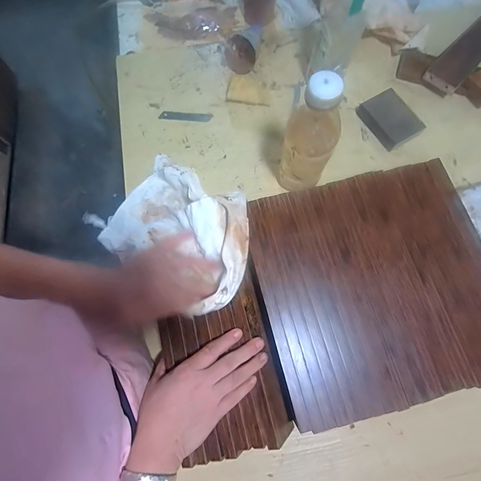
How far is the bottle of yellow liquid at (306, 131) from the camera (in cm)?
39.5
